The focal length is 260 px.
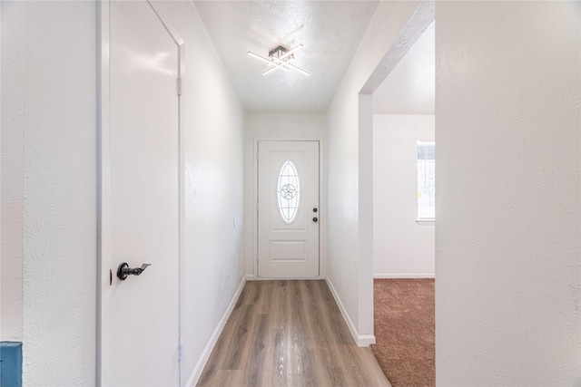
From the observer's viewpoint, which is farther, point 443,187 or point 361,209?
point 361,209

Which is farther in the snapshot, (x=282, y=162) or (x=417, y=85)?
(x=282, y=162)

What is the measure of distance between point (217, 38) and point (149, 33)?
103 centimetres

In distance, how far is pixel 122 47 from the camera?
0.98 meters

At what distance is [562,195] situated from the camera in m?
0.57

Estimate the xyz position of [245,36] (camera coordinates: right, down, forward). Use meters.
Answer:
(-0.35, -1.24, 2.04)

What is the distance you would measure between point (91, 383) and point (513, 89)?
1.53m

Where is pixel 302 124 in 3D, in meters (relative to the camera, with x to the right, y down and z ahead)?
(0.19, -1.06, 4.00)

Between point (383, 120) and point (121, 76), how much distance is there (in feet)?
12.1

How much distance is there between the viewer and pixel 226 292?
2.67m

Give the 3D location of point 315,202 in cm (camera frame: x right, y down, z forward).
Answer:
(39, 14, 402)

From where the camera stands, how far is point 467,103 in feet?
2.89

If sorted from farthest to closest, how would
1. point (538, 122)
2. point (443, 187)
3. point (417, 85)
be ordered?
point (417, 85), point (443, 187), point (538, 122)

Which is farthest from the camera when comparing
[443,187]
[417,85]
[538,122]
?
[417,85]

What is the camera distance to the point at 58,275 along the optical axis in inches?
27.9

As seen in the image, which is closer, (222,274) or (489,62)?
(489,62)

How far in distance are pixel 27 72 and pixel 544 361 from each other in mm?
1406

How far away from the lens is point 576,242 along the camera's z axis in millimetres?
545

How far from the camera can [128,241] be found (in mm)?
1023

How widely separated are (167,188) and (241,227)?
7.80ft

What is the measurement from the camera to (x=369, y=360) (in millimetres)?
1988

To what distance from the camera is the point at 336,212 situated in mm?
3205

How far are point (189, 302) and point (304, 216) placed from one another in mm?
2558
